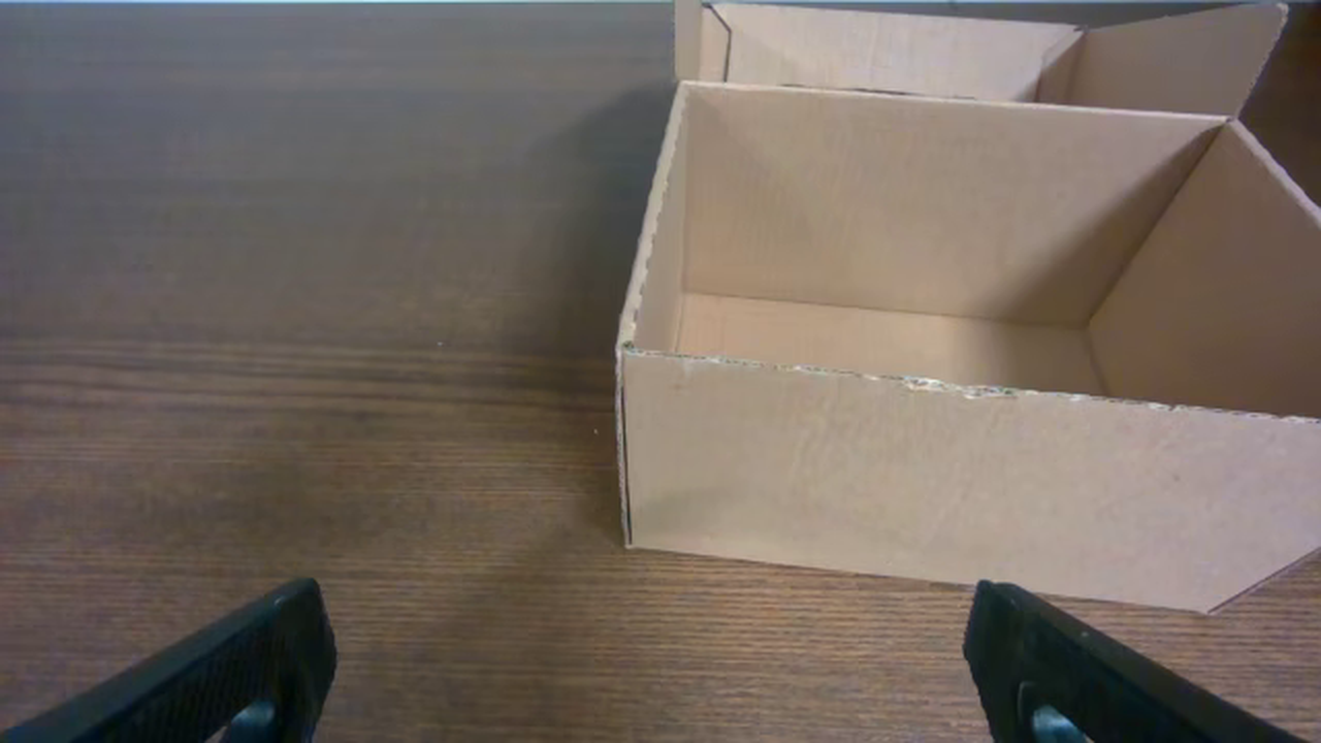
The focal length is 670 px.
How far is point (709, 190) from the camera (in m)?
0.275
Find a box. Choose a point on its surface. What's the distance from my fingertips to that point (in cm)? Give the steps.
Where the fingertips would meet: pixel (653, 614), depth: about 9.5 cm
Box: pixel (971, 322), depth: about 30.5 cm
Forward = object depth - fingertip depth = 30.5 - 9.5 = 21.0 cm
Right of the fingertips: about 14.5 cm
Down from the fingertips: about -5.6 cm
Distance = sqrt(forward^2 + right^2 + down^2) = sqrt(21.0^2 + 14.5^2 + (-5.6)^2) = 26.1 cm
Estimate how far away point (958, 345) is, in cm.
29.5
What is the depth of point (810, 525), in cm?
20.6
